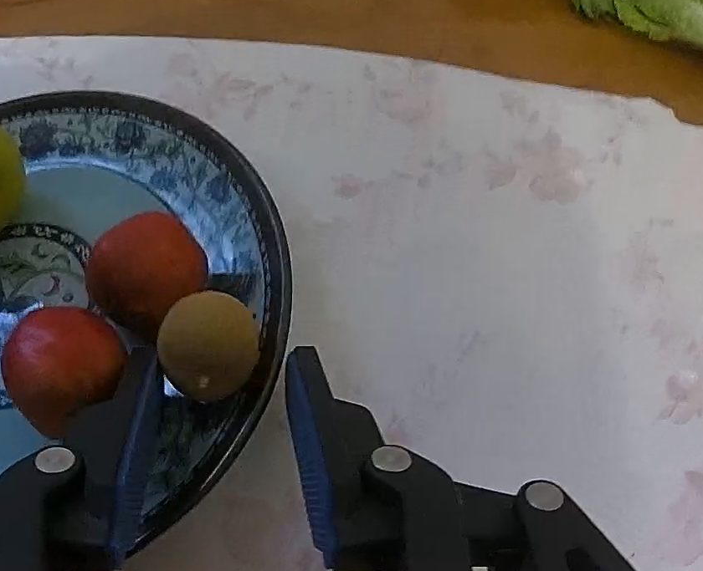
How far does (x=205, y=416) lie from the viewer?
0.386ft

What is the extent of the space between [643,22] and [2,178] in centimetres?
38.5

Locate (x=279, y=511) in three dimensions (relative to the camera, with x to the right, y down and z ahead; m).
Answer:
(-0.015, 0.056, 0.119)

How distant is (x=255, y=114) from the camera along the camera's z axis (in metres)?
0.198

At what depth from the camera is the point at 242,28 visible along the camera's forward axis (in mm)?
246

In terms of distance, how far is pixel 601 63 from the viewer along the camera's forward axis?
0.263m

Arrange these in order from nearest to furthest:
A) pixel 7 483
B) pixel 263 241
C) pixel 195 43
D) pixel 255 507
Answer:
pixel 7 483 < pixel 255 507 < pixel 263 241 < pixel 195 43

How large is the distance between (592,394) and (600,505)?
3.4 cm

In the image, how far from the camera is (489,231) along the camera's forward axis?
174 mm

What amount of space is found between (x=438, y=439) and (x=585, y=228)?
0.098m

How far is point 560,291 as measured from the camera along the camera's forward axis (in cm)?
16.3

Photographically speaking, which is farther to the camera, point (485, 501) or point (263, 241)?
point (263, 241)

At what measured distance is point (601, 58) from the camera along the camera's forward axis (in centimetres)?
26.7

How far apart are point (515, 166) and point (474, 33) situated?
11.8 cm

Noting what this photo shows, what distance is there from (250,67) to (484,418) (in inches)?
6.98

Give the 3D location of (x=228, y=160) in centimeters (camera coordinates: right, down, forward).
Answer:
(-3.8, -3.9, 15.4)

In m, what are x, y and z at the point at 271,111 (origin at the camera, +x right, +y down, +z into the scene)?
(-0.031, -0.071, 0.200)

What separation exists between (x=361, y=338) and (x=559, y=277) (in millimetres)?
72

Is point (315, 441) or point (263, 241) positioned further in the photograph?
point (263, 241)

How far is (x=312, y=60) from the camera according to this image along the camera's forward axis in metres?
0.223

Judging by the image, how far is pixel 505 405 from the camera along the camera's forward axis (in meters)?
0.140

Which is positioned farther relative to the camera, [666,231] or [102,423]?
[666,231]

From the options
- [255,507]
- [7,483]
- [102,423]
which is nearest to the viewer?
[7,483]
